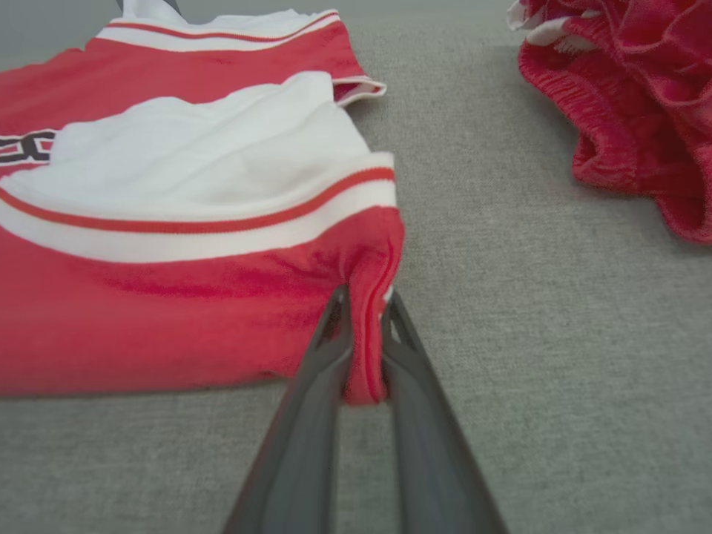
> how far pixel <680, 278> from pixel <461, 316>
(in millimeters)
My estimate is 82 mm.
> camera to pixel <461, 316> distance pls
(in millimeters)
Around 121 mm.
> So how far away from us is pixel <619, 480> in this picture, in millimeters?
Somewhere near 98 mm.
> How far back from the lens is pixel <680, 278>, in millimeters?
Somewhere near 128 mm.
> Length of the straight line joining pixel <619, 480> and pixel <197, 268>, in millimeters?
134 mm or so.
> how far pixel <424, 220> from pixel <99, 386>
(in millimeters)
Around 122 mm, point to point.
